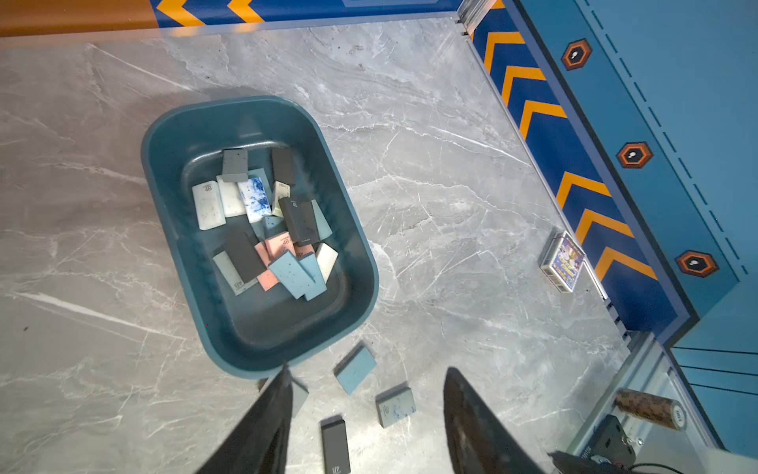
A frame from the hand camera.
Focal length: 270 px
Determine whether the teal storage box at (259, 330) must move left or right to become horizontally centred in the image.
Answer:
Right
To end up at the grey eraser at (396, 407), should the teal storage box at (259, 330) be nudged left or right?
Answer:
Right
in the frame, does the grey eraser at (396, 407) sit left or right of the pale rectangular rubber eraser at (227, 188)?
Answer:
Right
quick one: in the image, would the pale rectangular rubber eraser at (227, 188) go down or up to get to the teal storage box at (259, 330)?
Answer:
Down
